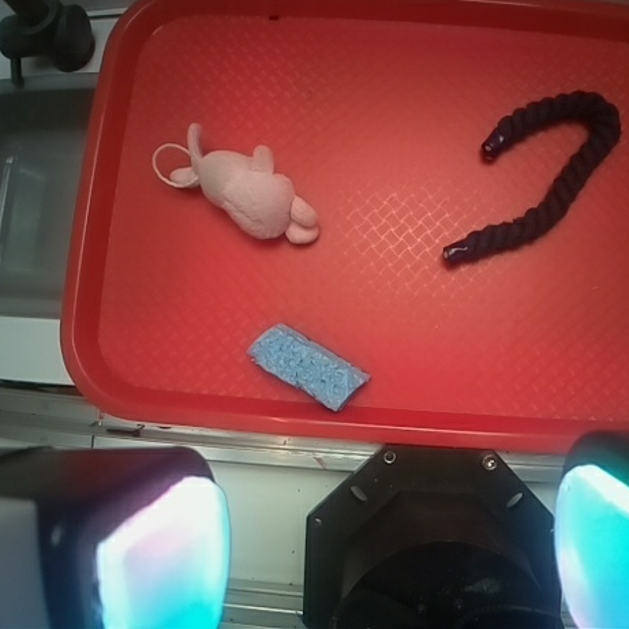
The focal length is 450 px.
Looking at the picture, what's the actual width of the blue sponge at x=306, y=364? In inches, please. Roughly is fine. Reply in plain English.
The width across the blue sponge at x=306, y=364 works out to 1 in.
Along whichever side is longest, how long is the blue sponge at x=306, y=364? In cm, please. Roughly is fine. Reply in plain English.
Measured along its longest side, the blue sponge at x=306, y=364 is about 7 cm.
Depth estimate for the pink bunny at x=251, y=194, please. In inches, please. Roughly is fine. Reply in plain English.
Measured from the camera, the pink bunny at x=251, y=194 is 11 in away.
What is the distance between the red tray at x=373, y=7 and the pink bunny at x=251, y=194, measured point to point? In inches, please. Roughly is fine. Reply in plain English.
The vector from the red tray at x=373, y=7 to the pink bunny at x=251, y=194 has a length of 7 in.
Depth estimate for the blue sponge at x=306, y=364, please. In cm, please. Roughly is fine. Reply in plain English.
The range from the camera to the blue sponge at x=306, y=364 is 28 cm.
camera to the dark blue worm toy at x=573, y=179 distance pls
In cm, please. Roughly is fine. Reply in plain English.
In this image, the depth of the dark blue worm toy at x=573, y=179 is roughly 29 cm.
